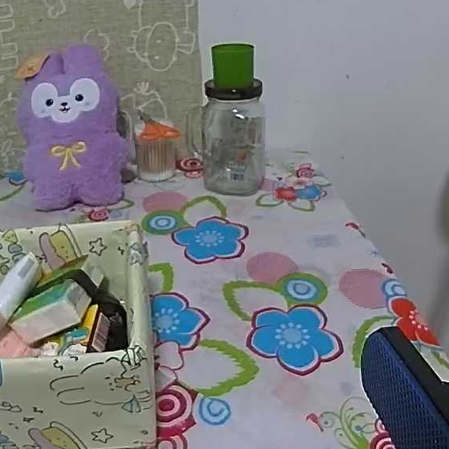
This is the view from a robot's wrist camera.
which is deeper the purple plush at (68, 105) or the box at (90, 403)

The purple plush.

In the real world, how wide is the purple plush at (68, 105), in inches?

About 4.8 in.

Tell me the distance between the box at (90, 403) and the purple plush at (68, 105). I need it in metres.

About 0.422 m.

